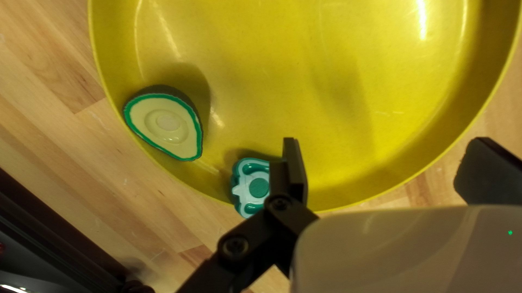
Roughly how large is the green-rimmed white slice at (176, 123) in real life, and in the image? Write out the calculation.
Actual size ≈ 5.2 cm
Edge pixels: (131, 99), (202, 138)
Size in pixels = √((202 - 131)² + (138 - 99)²) = 81 px
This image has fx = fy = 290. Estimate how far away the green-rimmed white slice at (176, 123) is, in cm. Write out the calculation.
Distance = focal length · actual size / size in pixels = 290 · 5.2 / 81 = 18.6 cm
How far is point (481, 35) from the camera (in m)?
0.180
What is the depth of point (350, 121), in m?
0.223
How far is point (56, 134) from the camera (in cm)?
23.1
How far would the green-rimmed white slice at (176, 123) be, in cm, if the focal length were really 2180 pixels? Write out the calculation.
Distance = focal length · actual size / size in pixels = 2180 · 5.2 / 81 = 140.0 cm
